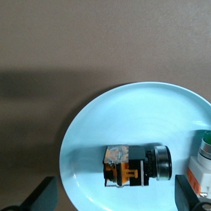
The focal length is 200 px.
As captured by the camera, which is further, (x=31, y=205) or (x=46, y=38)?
(x=46, y=38)

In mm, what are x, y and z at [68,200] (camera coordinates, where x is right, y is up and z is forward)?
(-44, -114, 246)

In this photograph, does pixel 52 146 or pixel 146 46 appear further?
pixel 52 146

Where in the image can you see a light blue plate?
(138, 108)

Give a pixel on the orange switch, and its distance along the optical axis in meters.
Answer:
[136, 165], 0.188 meters

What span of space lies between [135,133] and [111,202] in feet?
0.303

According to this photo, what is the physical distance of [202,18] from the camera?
179 millimetres

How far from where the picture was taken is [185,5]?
0.178 m

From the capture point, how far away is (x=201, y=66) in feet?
0.627

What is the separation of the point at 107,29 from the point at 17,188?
207 mm

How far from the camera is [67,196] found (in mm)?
245

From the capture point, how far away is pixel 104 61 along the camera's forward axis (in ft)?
0.653

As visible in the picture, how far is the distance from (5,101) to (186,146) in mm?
199

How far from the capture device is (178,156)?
0.217 meters

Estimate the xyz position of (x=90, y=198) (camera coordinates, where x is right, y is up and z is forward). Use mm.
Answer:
(-17, -109, 238)

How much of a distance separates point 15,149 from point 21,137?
17 millimetres

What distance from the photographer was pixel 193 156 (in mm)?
212

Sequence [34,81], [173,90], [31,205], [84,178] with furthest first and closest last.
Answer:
[84,178] → [34,81] → [173,90] → [31,205]

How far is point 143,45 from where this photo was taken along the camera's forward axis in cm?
19.1
